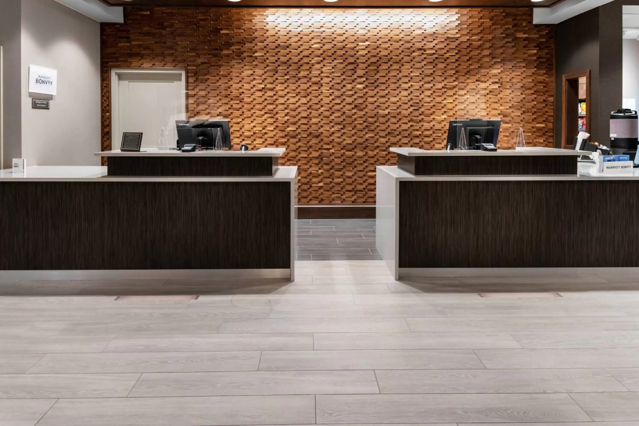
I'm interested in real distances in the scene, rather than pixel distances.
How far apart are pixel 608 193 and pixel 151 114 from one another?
6.56 metres

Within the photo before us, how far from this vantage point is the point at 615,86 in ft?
26.5

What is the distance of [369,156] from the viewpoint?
9234 mm

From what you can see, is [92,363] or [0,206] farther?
[0,206]

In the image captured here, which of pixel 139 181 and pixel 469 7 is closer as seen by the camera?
pixel 139 181

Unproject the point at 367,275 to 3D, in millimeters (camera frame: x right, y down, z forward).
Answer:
(421, 552, 5281)

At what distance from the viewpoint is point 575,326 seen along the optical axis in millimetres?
3783

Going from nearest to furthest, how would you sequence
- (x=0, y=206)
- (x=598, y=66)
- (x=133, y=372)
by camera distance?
(x=133, y=372) → (x=0, y=206) → (x=598, y=66)

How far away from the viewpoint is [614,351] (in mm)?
3318

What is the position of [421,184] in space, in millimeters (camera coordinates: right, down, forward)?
(856, -239, 5055)

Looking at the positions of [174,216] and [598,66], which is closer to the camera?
[174,216]

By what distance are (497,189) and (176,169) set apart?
8.87 ft

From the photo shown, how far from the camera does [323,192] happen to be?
9.32m

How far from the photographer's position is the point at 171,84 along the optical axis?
905 centimetres

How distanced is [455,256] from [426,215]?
1.43 ft

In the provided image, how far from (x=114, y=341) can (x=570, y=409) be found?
2.44m

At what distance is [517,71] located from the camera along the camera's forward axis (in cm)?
912

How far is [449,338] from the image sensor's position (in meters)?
3.55

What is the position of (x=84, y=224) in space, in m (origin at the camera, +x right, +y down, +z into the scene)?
(-1.94, 0.10, 4.96)

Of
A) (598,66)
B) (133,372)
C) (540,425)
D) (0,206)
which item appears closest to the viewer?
(540,425)

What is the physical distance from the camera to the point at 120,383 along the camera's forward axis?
113 inches

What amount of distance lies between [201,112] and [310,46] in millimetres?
1912

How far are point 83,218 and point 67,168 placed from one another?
1423 mm
